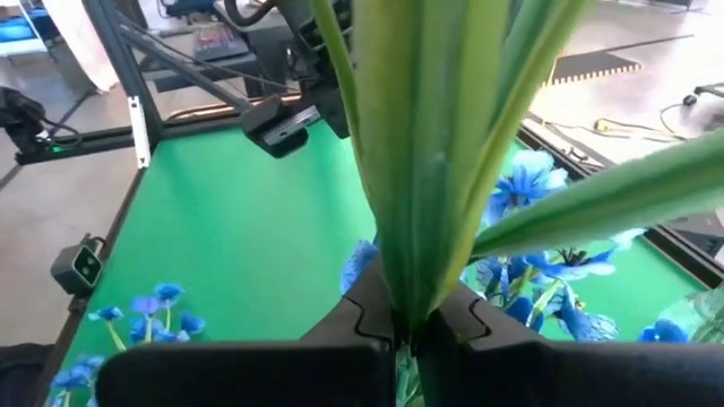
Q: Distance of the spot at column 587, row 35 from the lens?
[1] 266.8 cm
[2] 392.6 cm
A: 2
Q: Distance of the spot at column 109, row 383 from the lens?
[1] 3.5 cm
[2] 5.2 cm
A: 1
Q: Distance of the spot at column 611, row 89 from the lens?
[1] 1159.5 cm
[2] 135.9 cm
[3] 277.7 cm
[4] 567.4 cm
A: 3
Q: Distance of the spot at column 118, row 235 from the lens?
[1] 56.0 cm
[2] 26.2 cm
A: 1
